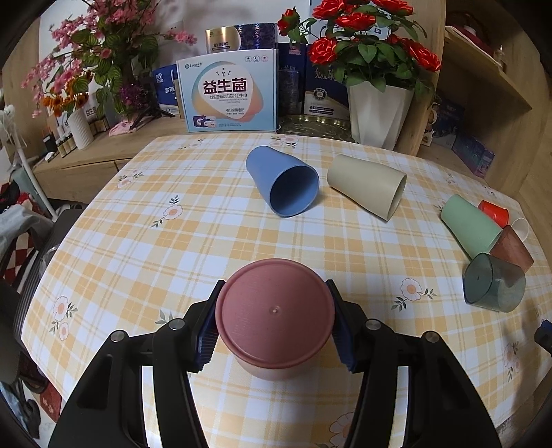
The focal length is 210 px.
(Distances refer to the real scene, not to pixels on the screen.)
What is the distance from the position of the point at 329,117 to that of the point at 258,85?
0.984ft

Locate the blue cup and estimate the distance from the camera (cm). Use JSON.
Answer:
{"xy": [285, 186], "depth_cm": 29.2}

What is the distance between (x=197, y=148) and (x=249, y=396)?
44.4 cm

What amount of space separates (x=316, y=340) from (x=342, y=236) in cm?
18.8

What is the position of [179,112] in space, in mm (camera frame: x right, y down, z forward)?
(-347, -427, 637)

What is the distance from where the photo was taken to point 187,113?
514mm

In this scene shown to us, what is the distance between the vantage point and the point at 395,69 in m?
0.263

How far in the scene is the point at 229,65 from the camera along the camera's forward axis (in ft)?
1.324

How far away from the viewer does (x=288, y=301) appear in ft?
0.300

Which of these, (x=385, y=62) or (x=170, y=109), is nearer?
(x=385, y=62)

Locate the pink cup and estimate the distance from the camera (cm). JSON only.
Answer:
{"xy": [276, 317], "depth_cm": 8.7}

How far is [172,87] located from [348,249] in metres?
0.830

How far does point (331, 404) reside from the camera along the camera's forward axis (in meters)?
0.127

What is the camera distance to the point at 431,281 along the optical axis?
0.668 feet

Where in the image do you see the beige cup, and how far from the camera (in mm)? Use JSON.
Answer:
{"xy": [367, 186], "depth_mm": 249}

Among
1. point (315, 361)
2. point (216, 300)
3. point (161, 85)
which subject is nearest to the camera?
point (216, 300)

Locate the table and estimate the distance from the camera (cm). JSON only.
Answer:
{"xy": [145, 234], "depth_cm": 24.9}

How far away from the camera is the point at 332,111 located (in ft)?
2.046

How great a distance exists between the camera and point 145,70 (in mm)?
558

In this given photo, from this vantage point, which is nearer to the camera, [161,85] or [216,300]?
[216,300]

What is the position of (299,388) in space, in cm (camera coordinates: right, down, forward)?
(2.1, 13.3, 13.9)
